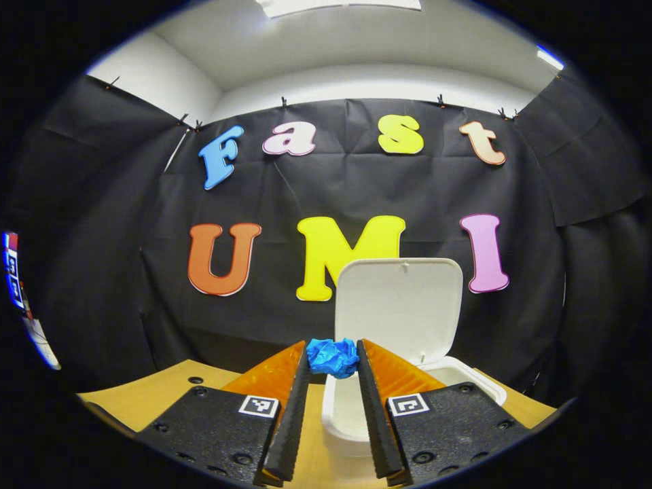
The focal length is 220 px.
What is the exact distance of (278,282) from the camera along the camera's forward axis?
2.002ft

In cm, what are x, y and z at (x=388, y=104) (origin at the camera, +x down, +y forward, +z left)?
(-71.9, 75.9, -26.8)

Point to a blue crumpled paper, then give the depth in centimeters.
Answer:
(333,358), 11.7 centimeters

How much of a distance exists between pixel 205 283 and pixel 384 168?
751mm

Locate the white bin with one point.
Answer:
(346, 413)

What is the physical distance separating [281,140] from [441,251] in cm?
74.2

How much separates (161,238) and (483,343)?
3.984 ft

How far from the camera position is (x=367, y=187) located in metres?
0.677

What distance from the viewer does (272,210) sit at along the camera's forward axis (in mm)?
698

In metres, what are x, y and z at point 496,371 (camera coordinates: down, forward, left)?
(0.473, 0.421, -0.556)

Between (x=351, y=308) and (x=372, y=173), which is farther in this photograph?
(x=372, y=173)

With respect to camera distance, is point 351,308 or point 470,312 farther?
point 470,312

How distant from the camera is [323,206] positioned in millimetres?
671

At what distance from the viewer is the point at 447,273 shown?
252 mm

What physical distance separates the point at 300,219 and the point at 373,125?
535 mm

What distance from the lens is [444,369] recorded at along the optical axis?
0.754 ft

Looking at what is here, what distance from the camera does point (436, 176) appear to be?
0.670 meters

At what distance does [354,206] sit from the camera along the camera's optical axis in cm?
65.9

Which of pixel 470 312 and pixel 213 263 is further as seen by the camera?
pixel 213 263
